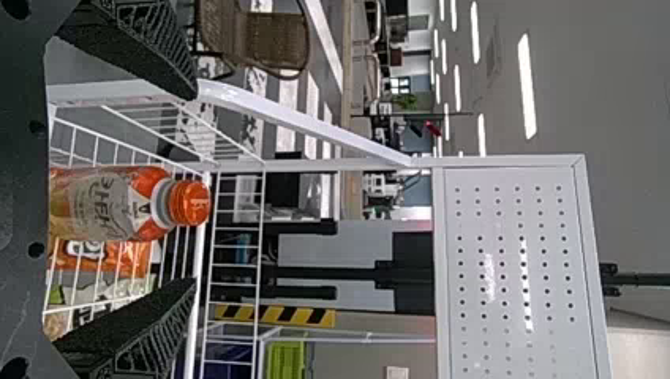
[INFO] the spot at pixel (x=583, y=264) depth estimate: 16 inches
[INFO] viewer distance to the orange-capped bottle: 11 inches
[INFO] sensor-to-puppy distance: not in view
